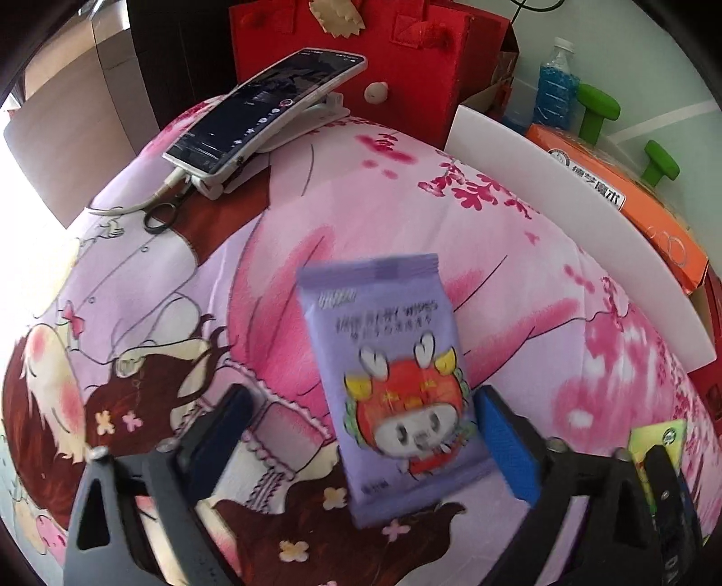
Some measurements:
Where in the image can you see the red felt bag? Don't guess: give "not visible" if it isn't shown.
(x=421, y=83)

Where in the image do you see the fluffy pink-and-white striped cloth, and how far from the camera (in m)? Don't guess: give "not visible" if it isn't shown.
not visible

